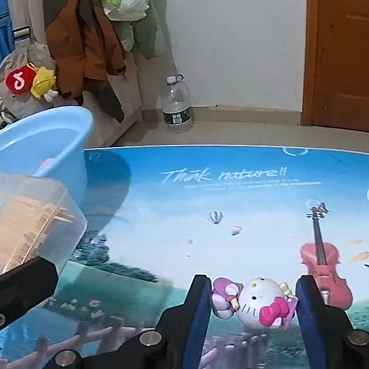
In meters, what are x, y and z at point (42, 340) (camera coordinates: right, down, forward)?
(-0.134, 0.129, 0.209)

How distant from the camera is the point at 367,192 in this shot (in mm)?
285

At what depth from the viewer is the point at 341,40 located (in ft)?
3.83

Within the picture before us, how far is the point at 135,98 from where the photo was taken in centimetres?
175.3

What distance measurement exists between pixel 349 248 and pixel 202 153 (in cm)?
23.7

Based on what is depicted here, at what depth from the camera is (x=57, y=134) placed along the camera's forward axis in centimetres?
39.7

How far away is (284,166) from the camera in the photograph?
1.156 ft

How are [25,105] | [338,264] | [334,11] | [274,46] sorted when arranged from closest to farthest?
[338,264]
[25,105]
[334,11]
[274,46]

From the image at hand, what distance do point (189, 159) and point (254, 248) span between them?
17.9cm

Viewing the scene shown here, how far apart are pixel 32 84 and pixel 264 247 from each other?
1052mm

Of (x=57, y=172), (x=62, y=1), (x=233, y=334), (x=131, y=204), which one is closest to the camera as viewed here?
(x=233, y=334)

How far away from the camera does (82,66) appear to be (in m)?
1.06

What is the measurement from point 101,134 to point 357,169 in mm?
1353

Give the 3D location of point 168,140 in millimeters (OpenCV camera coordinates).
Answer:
(-95, -243, 1627)

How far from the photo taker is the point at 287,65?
1.38 m

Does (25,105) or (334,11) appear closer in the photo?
(25,105)

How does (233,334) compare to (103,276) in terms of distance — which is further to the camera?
(103,276)

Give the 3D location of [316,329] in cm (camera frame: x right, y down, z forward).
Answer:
(3.7, 4.2, 7.1)

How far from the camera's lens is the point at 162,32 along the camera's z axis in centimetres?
135.4

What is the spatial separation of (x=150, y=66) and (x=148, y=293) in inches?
64.50

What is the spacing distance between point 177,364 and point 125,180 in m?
0.33

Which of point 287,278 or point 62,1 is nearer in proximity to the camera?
point 287,278

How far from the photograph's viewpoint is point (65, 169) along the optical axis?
270mm
